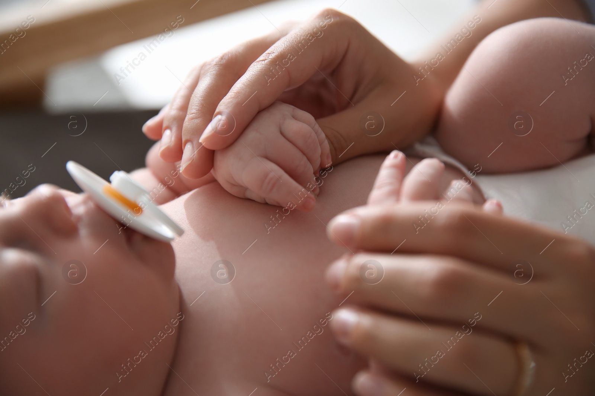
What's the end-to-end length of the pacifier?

40 millimetres.

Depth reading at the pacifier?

172 millimetres.

